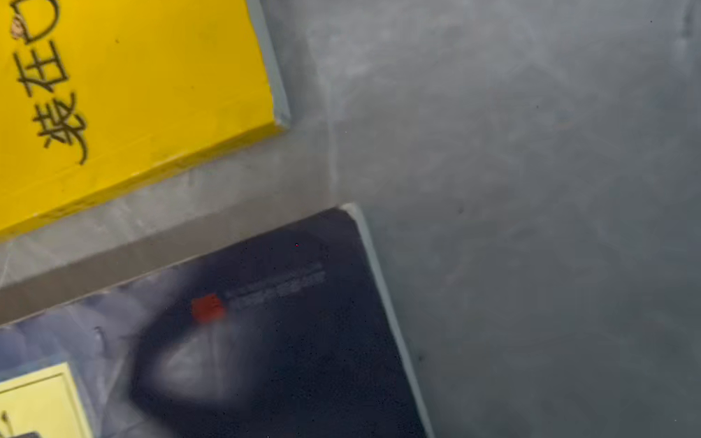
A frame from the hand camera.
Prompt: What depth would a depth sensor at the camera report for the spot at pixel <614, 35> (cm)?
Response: about 10.8 cm

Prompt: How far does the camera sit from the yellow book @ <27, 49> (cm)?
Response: about 11.0 cm

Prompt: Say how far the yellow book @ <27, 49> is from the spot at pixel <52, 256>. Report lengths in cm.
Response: about 5.5 cm

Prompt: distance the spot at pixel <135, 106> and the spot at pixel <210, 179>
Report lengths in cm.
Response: about 2.5 cm

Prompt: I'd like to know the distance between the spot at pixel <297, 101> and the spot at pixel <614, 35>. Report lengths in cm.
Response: about 6.6 cm

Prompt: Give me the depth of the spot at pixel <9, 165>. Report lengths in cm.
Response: about 11.1 cm

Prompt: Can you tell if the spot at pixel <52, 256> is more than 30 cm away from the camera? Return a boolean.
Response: false

